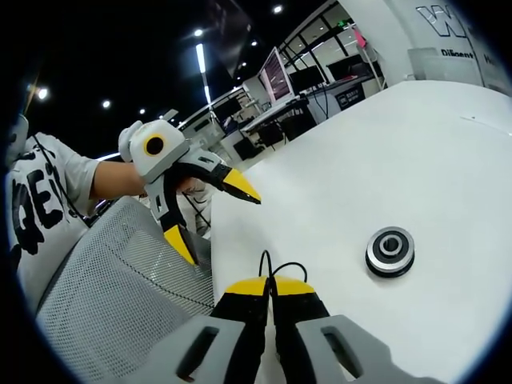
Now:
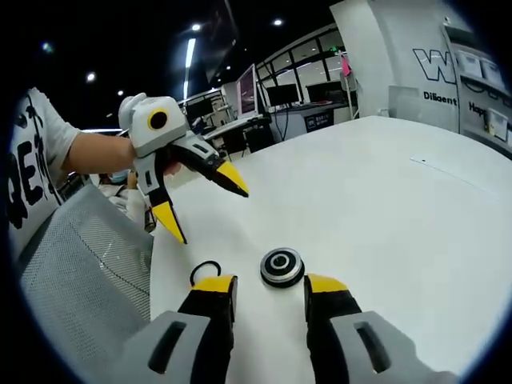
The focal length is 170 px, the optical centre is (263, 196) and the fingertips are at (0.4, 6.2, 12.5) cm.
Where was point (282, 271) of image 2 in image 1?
[394, 257]
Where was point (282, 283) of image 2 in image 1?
[394, 272]
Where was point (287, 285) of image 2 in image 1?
[397, 274]
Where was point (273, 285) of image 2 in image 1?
[380, 275]
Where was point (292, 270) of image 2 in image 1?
[406, 255]
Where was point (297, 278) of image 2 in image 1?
[408, 265]
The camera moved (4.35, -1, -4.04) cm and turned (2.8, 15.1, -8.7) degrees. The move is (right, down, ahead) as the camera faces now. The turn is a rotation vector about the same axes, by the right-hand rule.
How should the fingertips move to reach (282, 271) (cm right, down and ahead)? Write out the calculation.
Match in image 1: (394, 257)
Lens distortion: too large to triangulate
Depth by eye: about 15.1 cm
Right of the camera: about 1.8 cm
Down from the camera: about 7.2 cm
Offset = (right, down, depth) - fingertips = (1.8, 7.2, 15.1) - (0.4, 6.2, 12.5) = (1.4, 1.0, 2.6) cm
Between the fingers? no
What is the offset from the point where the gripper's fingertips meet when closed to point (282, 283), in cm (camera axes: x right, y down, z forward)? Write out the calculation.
Match in image 1: (394, 272)
Lens distortion: too large to triangulate
Depth by eye: about 14.7 cm
Right of the camera: about 1.8 cm
Down from the camera: about 8.3 cm
Offset = (right, down, depth) - fingertips = (1.8, 8.3, 14.7) - (0.4, 6.2, 12.5) = (1.4, 2.1, 2.2) cm
Between the fingers? no
